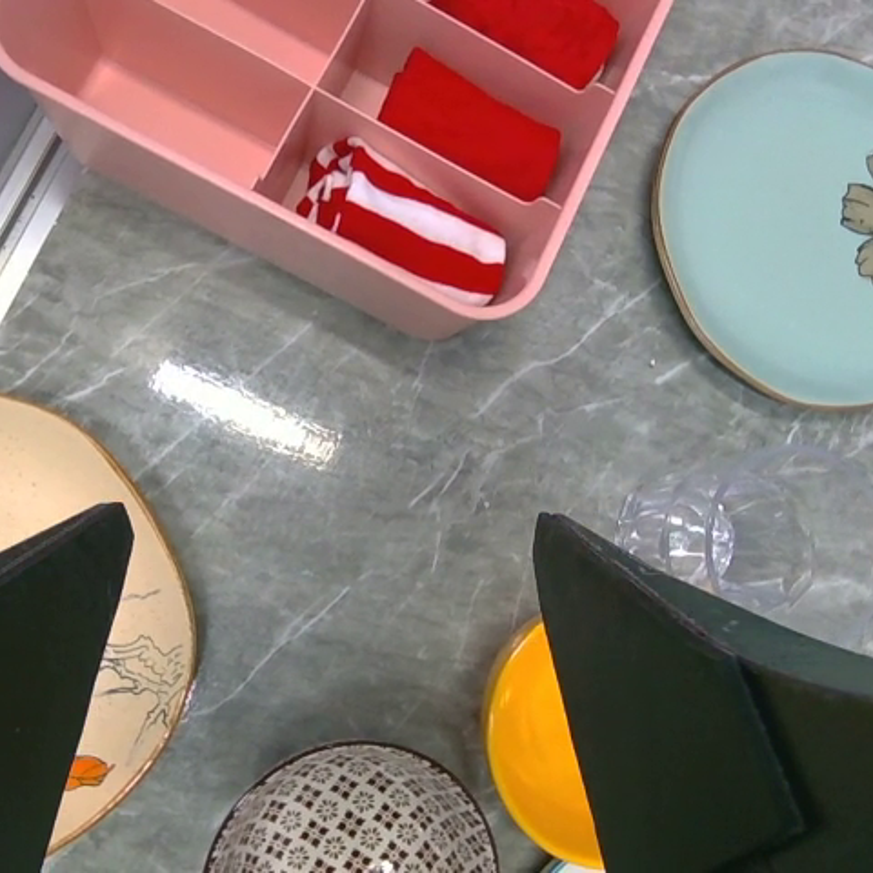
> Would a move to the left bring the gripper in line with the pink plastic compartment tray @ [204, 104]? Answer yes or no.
yes
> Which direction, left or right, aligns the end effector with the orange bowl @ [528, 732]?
right
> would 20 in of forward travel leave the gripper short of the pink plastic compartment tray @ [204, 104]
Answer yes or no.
no
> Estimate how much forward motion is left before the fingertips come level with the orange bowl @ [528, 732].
0.8 in
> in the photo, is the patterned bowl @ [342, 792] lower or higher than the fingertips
lower
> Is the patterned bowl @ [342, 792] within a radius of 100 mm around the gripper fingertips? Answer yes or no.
no
